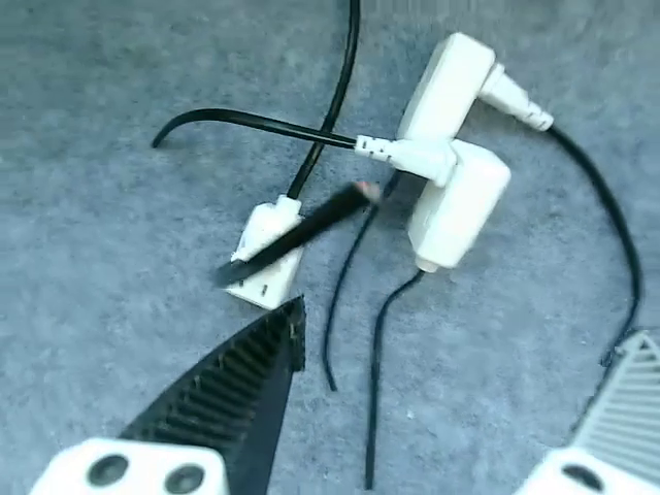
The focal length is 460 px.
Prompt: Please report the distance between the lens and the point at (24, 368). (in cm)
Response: 28.8 cm

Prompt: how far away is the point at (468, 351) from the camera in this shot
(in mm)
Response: 236 mm

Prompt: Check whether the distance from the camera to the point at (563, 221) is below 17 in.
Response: yes

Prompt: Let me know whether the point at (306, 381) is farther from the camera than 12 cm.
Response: yes

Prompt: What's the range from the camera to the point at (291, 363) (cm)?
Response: 11.9 cm

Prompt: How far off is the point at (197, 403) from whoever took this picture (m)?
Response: 0.090 m

